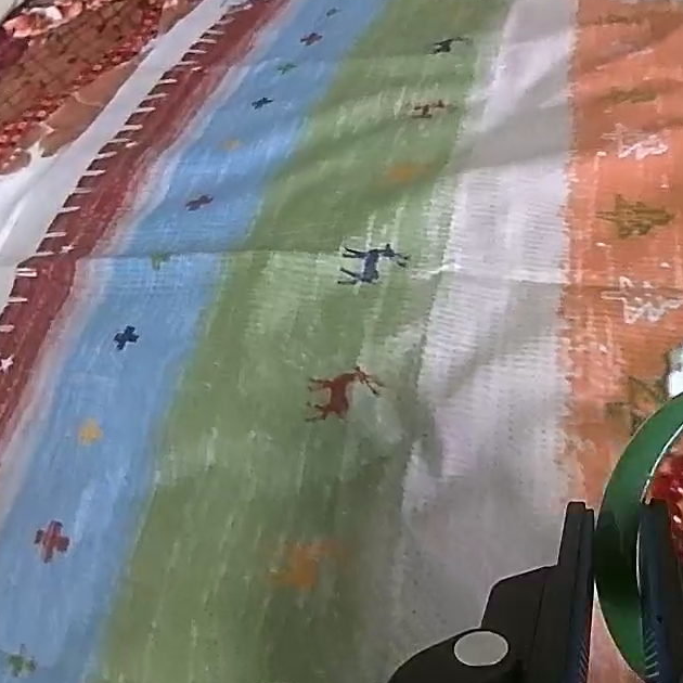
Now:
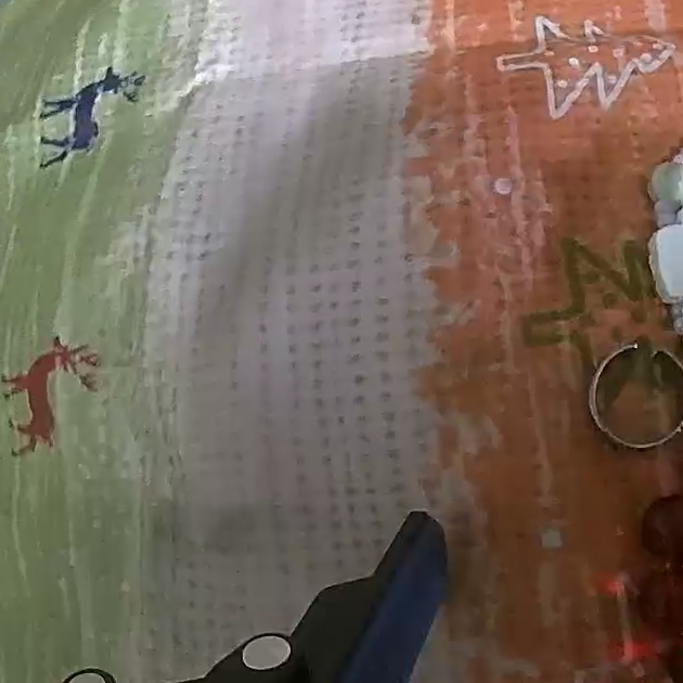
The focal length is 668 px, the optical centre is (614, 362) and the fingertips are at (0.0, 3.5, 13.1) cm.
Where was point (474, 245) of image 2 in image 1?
[589, 370]
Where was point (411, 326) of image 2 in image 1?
[558, 398]
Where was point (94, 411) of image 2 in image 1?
[376, 406]
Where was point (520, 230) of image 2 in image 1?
[609, 367]
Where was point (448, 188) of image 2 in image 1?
[578, 344]
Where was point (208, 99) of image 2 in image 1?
[451, 280]
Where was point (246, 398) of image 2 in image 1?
[473, 415]
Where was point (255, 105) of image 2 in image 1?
[478, 290]
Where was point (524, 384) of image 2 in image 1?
[606, 428]
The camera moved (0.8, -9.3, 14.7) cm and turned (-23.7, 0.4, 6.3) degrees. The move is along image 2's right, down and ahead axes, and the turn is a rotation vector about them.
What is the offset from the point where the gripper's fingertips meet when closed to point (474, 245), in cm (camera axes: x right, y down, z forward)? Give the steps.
Same point in image 1: (589, 370)
Lens distortion: small
Corrected for the turn = (589, 370) rotated by (23.7, -0.4, -6.3) degrees = (567, 82)
Parallax in y = 82 − 245 = -163 px
Pixels from centre = 82 − 362 = -280 px
Depth = (focal length × move down − pixels from centre × move ahead) ÷ parallax = (668 × (-9.3) − (-280) × 14.7) ÷ (-163) = (-6212.4 − (-4116)) ÷ (-163) = -2096.4 ÷ (-163) = 12.9 cm
Right of the camera = (x − centre x) × depth ÷ focal length = (474 − 614) × 12.9 ÷ 668 = -2.7 cm
Down from the camera = (y − centre y) × depth ÷ focal length = (245 − 362) × 12.9 ÷ 668 = -2.3 cm
Offset = (right, down, depth) − fingertips = (-2.7, -2.3, 12.9) − (0.0, 3.5, 13.1) = (-2.7, -5.8, -0.2) cm
Is that point where the fingertips would close? no
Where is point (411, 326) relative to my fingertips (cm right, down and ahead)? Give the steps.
Same point in image 1: (558, 398)
Lens distortion: small
Corrected for the turn = (558, 398) rotated by (23.7, -0.4, -6.3) degrees = (538, 118)
Parallax in y = 118 − 326 = -208 px
Pixels from centre = 118 − 362 = -244 px
Depth = (focal length × move down − pixels from centre × move ahead) ÷ parallax = (668 × (-9.3) − (-244) × 14.7) ÷ (-208) = (-6212.4 − (-3586.8)) ÷ (-208) = -2625.6 ÷ (-208) = 12.6 cm
Right of the camera ≈ -4.0 cm
Down from the camera ≈ -0.7 cm
Offset = (right, down, depth) − fingertips = (-4.0, -0.7, 12.6) − (0.0, 3.5, 13.1) = (-4.0, -4.2, -0.5) cm
Is that point where the fingertips would close? no
